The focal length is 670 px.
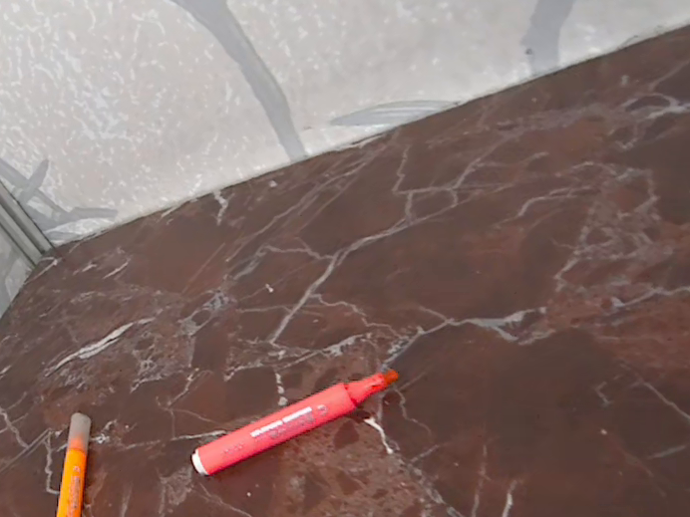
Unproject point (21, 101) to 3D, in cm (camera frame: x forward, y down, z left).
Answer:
(70.1, -17.1, 35.5)

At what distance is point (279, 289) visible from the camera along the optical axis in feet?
1.660

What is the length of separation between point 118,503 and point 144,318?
7.28 inches

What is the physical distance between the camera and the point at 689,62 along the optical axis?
1.603ft

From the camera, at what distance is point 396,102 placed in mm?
629

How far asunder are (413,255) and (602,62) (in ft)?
0.566

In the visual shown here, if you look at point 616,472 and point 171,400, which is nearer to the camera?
point 616,472

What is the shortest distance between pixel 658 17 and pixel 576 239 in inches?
8.25

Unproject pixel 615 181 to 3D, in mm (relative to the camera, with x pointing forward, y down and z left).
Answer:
(440, -36, -131)

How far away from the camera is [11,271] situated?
0.806 metres

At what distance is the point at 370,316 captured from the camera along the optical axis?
44.2 cm

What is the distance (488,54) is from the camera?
59.2 centimetres

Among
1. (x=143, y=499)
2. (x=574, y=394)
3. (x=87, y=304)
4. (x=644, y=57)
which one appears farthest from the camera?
(x=87, y=304)

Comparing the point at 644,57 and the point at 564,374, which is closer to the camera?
the point at 564,374

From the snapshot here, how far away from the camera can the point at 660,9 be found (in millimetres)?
554

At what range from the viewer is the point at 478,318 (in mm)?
405

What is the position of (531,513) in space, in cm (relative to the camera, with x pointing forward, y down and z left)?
(31.4, 9.9, -7.0)

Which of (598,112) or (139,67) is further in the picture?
(139,67)

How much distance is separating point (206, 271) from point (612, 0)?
32.4 cm

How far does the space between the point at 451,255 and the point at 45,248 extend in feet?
1.885

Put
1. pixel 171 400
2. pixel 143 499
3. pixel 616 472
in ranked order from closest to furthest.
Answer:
pixel 616 472, pixel 143 499, pixel 171 400

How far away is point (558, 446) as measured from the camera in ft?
1.089

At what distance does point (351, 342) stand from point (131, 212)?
434 mm
